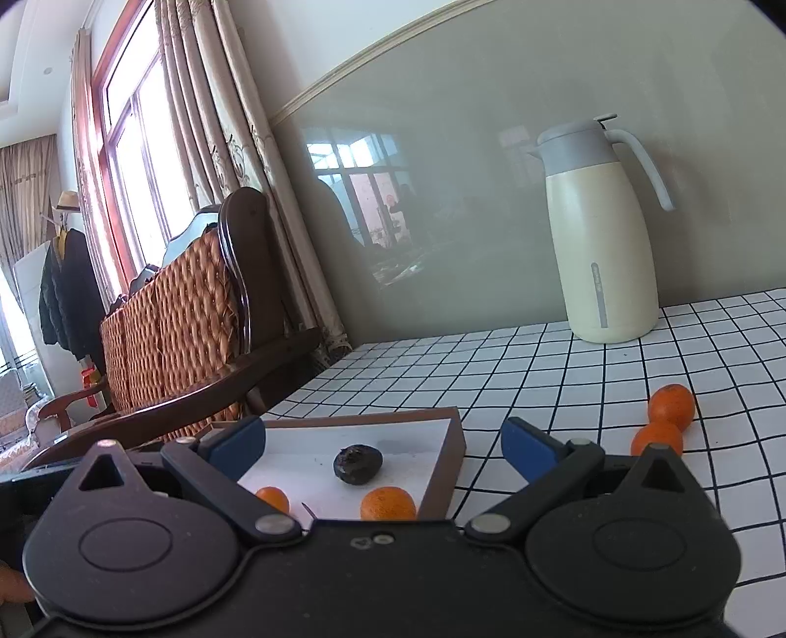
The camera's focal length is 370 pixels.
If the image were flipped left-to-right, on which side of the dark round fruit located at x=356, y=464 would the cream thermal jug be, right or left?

left

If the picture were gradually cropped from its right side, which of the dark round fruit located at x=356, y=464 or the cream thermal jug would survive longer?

the dark round fruit

